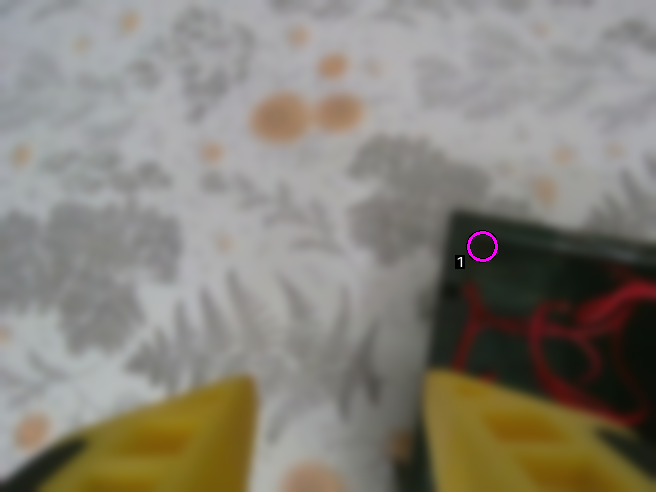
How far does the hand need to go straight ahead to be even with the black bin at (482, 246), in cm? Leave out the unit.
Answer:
8.8
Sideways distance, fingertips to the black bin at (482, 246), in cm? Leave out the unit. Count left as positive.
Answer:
-6.4
